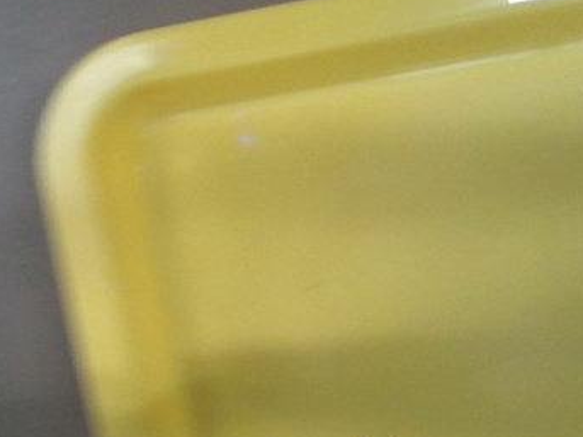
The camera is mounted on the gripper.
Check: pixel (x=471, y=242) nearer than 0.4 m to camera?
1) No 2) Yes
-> 2) Yes
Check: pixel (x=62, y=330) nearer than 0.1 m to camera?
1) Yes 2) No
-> 2) No
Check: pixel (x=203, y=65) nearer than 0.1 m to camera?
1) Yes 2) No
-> 2) No
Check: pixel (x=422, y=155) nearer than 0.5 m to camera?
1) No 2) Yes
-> 2) Yes
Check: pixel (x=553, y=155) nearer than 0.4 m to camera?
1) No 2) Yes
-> 2) Yes
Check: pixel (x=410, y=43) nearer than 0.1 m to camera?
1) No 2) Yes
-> 1) No
